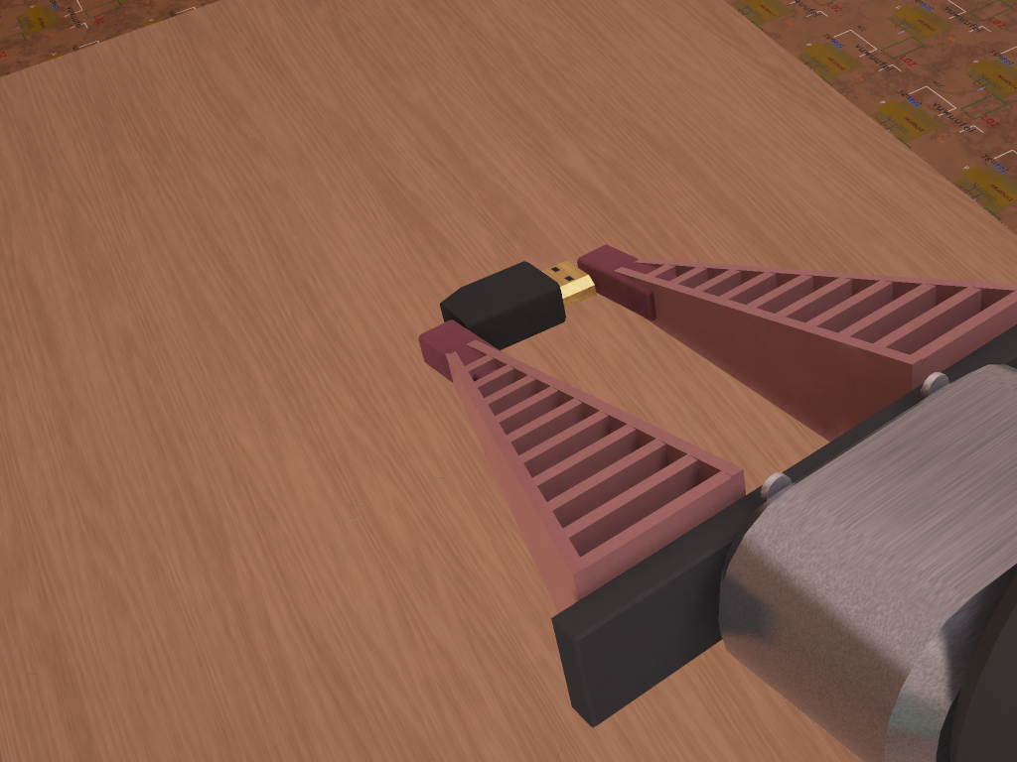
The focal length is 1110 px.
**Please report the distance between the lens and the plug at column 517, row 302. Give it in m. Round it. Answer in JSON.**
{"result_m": 0.24}

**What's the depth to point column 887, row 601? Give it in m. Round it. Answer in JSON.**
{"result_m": 0.14}

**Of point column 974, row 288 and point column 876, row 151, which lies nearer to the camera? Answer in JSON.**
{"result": "point column 974, row 288"}

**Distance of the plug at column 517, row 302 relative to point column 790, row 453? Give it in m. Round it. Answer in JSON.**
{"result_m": 0.42}

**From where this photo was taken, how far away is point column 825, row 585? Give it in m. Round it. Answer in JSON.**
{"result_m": 0.14}

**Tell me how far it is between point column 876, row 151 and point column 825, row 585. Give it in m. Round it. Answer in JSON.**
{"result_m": 0.69}

